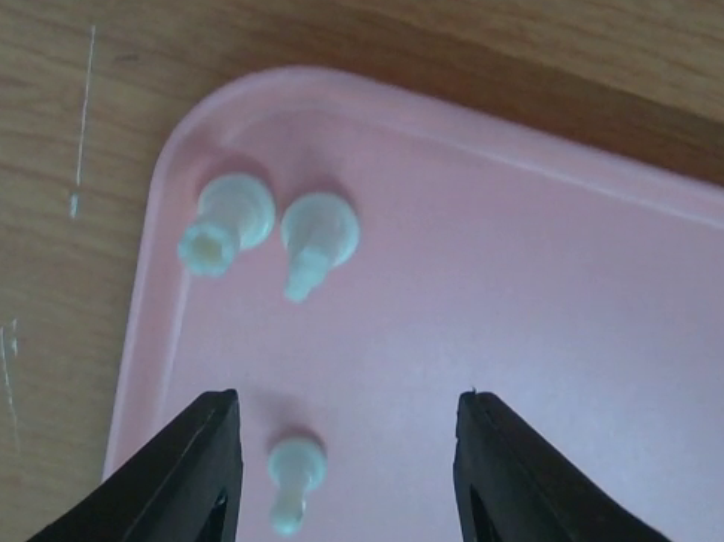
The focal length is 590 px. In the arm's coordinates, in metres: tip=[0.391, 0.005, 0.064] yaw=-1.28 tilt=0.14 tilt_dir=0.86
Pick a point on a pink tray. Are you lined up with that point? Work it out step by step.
Pink tray: at (641, 305)
Where the gripper would land: (365, 298)
Gap right in the picture ~ 0.065 m
Gap up in the picture ~ 0.000 m
Picture right, in the arm's axes = (cos(yaw), sin(yaw)) = (cos(-1.28), sin(-1.28)) = (0.287, -0.958)
Picture up, in the arm's axes = (-sin(yaw), cos(yaw)) = (0.958, 0.287)
Move = gap right * picture right + gap up * picture up = 0.065 * (0.287, -0.958) + 0.000 * (0.958, 0.287) = (0.019, -0.062) m
Goal = tip + move = (0.391, 0.005) + (0.019, -0.062) = (0.410, -0.057) m
Length of the move = sqrt(0.019**2 + (-0.062)**2) = 0.065 m
Lined up (within 0.02 m)? 0.065 >= 0.02, so no
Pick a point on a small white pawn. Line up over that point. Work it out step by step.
Small white pawn: at (297, 460)
Where the gripper would land: (365, 298)
Gap right in the picture ~ -0.017 m
Gap up in the picture ~ -0.046 m
Picture right, in the arm's axes = (cos(yaw), sin(yaw)) = (cos(-1.28), sin(-1.28)) = (0.287, -0.958)
Picture up, in the arm's axes = (-sin(yaw), cos(yaw)) = (0.958, 0.287)
Move = gap right * picture right + gap up * picture up = -0.017 * (0.287, -0.958) + (-0.046) * (0.958, 0.287) = (-0.049, 0.003) m
Goal = tip + move = (0.391, 0.005) + (-0.049, 0.003) = (0.342, 0.008) m
Length of the move = sqrt((-0.049)**2 + 0.003**2) = 0.049 m
Lined up to begin with (within 0.02 m)? 0.049 >= 0.02, so no
